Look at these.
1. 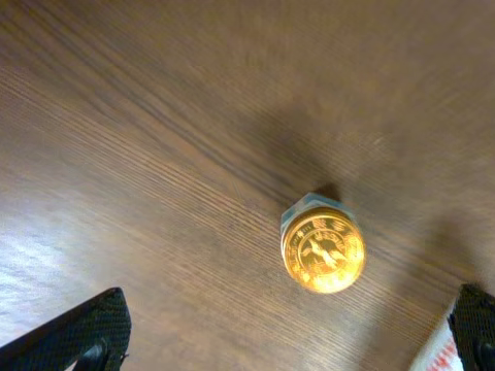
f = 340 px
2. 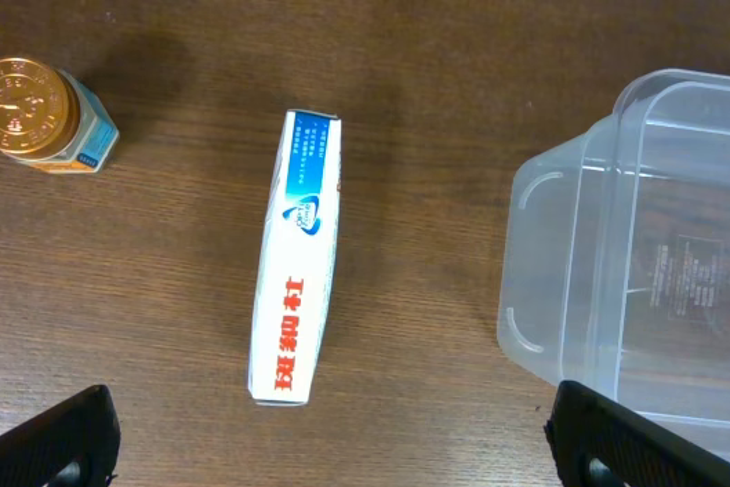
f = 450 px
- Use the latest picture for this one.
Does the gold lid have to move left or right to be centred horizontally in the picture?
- Right
